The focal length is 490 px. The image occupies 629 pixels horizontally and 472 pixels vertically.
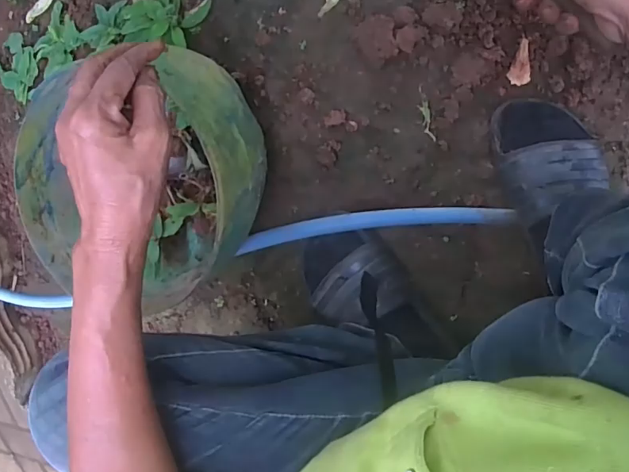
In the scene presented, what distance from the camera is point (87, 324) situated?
0.27 m

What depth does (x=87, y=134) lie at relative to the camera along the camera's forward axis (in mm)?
248

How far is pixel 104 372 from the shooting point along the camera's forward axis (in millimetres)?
270

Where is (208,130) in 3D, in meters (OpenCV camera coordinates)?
(-0.082, -0.078, 0.355)

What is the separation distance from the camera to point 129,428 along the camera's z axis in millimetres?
272

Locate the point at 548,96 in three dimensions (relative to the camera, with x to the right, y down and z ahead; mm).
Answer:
(223, -141, 424)

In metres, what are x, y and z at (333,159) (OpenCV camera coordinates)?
(0.018, -0.078, 0.492)

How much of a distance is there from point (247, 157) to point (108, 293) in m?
0.18

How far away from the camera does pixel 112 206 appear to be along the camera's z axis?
268mm

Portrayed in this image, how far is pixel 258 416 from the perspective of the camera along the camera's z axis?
0.34 metres

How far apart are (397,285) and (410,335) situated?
0.06 meters

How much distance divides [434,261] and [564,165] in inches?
7.10

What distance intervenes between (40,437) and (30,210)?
0.22 m

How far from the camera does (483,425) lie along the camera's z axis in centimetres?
17.8

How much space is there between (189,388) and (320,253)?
0.22 meters

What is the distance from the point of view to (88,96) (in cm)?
25.4

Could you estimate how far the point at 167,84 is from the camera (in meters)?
0.35
